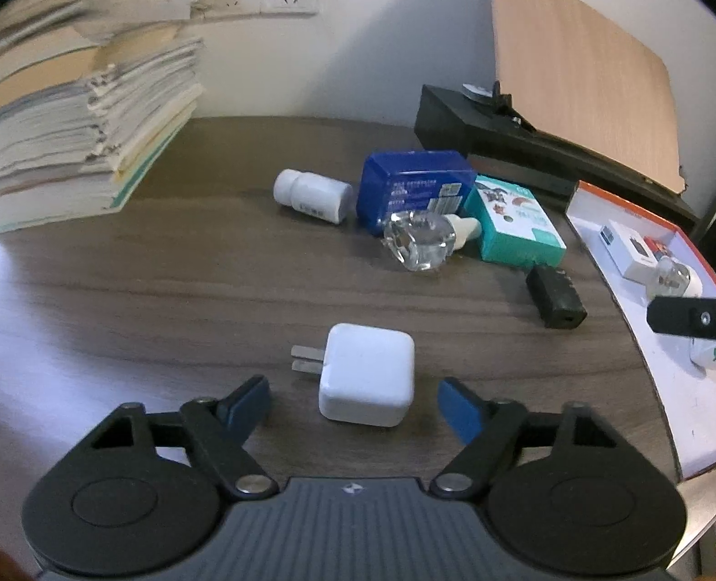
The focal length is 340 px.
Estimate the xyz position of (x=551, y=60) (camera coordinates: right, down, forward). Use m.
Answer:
(0.238, -0.288, 0.298)

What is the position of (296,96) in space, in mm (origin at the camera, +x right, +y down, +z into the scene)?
(-92, -291, 444)

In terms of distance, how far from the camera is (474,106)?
13.84 inches

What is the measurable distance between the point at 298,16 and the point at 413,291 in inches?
16.75

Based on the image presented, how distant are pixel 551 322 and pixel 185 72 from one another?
1.648ft

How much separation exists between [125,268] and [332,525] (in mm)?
234

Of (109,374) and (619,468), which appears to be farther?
(109,374)

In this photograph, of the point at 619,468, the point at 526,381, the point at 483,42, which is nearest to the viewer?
the point at 619,468

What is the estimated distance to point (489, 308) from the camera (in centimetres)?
22.1

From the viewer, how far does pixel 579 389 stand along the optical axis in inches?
7.10

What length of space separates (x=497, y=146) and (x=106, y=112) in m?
0.360

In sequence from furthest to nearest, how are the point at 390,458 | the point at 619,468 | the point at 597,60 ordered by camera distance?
the point at 597,60 > the point at 390,458 > the point at 619,468

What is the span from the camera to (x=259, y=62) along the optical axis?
1.309 ft

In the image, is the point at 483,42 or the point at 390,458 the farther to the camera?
the point at 483,42

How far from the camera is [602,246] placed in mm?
313

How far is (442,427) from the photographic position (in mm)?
157

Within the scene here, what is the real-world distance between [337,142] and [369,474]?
0.368 m

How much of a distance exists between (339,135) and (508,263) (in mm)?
281

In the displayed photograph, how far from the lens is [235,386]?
159 mm

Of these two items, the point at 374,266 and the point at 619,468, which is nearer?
the point at 619,468

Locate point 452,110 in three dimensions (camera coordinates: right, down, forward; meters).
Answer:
(0.099, -0.191, 0.313)

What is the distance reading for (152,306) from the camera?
0.185 meters

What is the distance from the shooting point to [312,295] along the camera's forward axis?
20.9cm
